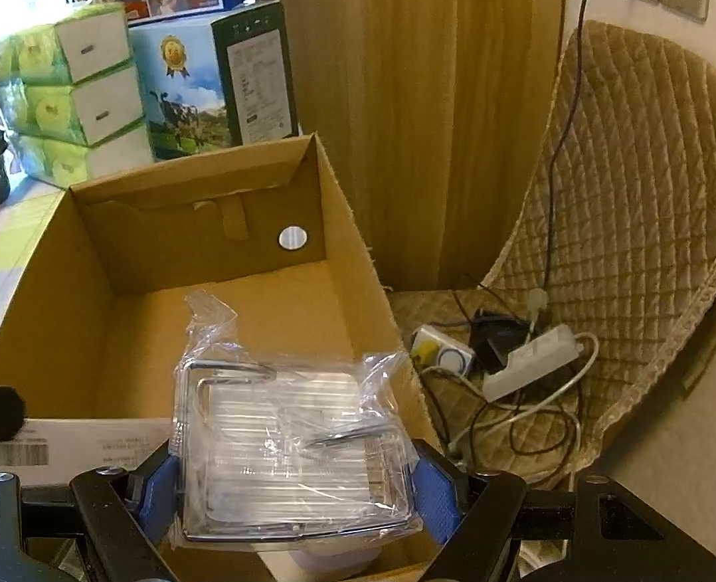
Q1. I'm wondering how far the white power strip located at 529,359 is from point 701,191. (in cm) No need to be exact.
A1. approximately 34 centimetres

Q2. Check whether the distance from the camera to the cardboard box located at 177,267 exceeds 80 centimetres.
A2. no

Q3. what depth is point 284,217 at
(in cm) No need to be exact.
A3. approximately 42 centimetres

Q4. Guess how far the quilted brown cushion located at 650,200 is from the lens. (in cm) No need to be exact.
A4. approximately 53 centimetres

